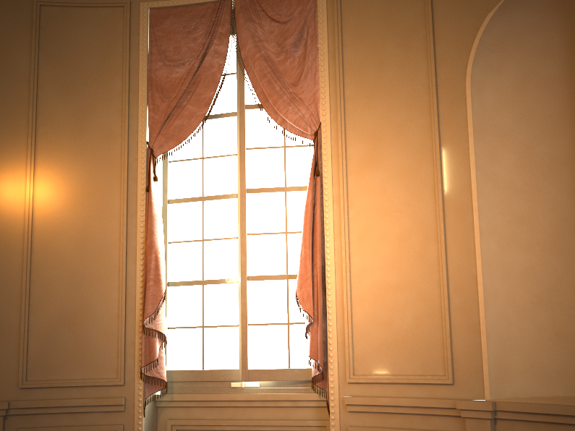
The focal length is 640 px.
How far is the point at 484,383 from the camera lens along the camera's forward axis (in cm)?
339

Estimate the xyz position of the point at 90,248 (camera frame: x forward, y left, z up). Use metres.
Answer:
(4.57, 1.39, -0.23)

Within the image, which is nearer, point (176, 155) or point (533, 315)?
point (533, 315)

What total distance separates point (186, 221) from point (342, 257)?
134 centimetres

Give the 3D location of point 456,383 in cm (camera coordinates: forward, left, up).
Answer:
(351, -95, -94)

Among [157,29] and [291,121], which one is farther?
[157,29]

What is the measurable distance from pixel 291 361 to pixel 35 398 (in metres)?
1.75

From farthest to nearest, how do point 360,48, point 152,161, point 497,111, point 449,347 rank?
point 152,161 → point 360,48 → point 497,111 → point 449,347

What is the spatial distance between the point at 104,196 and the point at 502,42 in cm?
285

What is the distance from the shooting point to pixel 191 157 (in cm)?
488

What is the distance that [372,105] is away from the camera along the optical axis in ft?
13.6

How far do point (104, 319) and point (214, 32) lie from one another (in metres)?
2.20

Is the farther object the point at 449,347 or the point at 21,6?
the point at 21,6

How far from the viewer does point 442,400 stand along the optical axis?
138 inches

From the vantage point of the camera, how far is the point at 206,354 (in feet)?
14.9

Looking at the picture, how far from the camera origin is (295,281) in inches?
174

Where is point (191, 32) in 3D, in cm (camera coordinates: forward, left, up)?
(482, 70, 134)

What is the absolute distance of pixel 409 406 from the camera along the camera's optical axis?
11.9ft

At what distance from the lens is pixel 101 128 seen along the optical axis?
4.75 metres

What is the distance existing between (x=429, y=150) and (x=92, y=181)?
2.40 meters

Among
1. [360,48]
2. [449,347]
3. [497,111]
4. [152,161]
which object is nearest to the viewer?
[449,347]

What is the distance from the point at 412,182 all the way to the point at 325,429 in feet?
5.65

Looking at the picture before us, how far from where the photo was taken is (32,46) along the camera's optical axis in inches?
189
